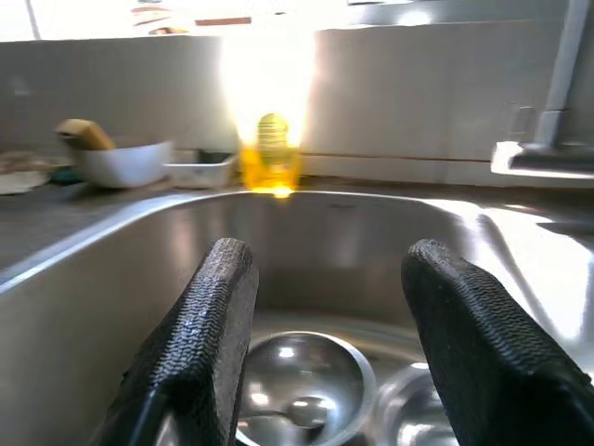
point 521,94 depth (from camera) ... 41 cm
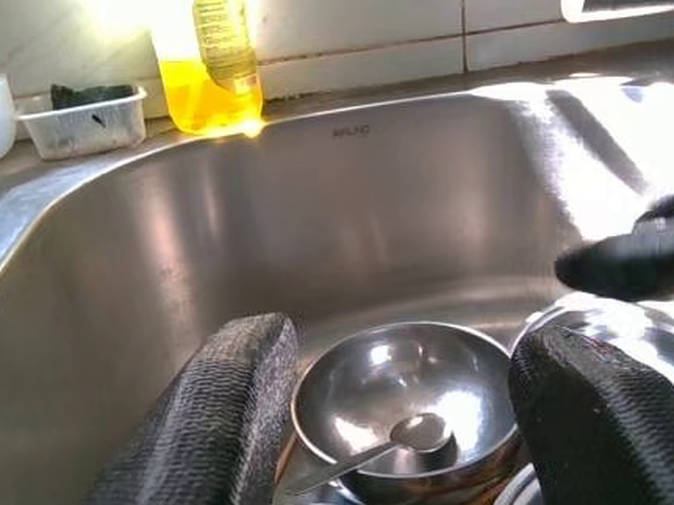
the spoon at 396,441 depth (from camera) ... 40 cm
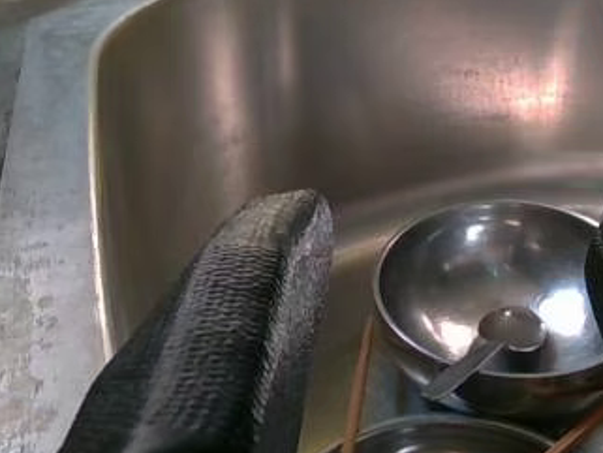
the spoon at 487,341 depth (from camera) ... 41 cm
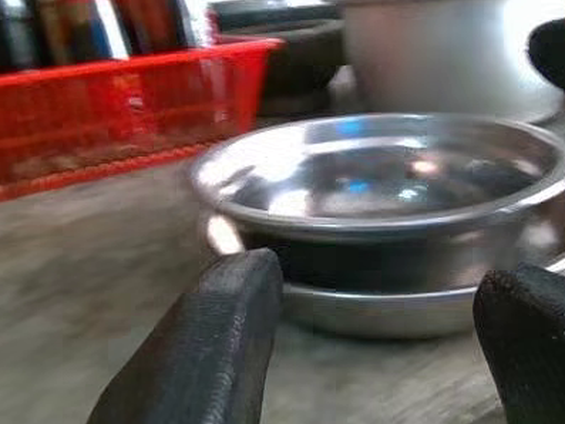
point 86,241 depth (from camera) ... 32 cm
